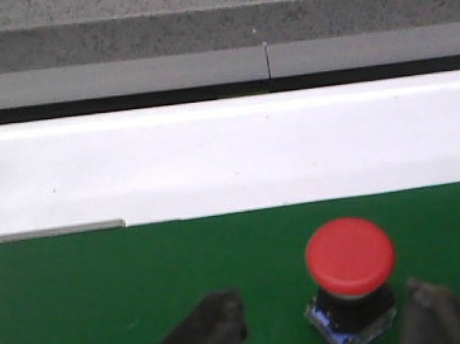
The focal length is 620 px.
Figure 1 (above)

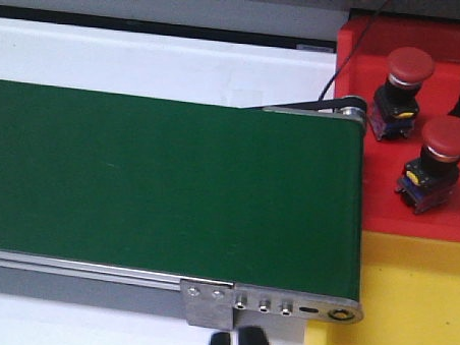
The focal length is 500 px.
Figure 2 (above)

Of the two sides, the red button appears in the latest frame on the right.
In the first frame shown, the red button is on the right.
